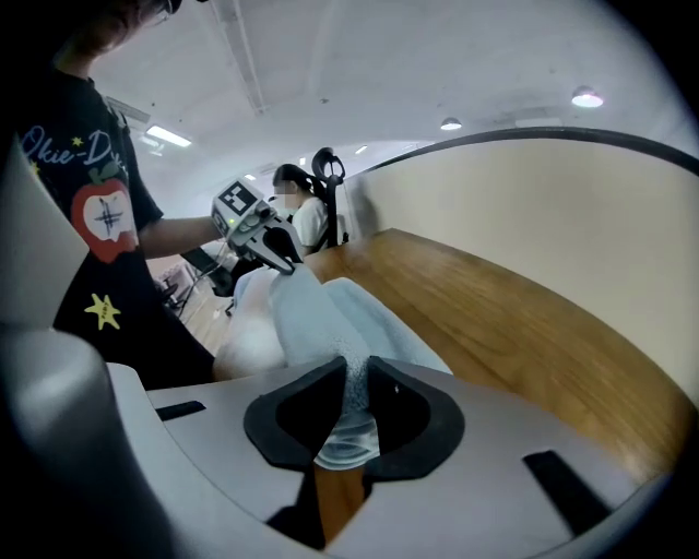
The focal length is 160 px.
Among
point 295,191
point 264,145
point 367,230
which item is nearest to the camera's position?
point 295,191

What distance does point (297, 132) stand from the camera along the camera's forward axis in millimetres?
3041

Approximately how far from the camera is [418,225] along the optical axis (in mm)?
522

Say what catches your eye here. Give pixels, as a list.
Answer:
- towel (327, 318)

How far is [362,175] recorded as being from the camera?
77.7 centimetres

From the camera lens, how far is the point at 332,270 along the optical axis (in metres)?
0.450

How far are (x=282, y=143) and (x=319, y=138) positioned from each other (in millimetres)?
933

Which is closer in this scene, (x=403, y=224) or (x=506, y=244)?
(x=506, y=244)

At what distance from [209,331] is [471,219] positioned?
2.388 metres

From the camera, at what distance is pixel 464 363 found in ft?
0.523

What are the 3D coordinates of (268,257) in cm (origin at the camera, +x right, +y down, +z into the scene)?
(-16.2, -3.7, 27.9)

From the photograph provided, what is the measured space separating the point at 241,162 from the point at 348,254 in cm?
452.3

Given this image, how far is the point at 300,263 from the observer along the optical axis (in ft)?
1.003

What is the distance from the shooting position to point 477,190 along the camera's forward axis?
11.22 inches

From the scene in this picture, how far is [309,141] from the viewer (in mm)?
3340

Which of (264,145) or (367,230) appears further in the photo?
(264,145)

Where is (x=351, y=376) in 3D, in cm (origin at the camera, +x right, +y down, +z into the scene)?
(-0.4, 6.6, 10.0)

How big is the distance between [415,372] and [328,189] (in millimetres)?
702
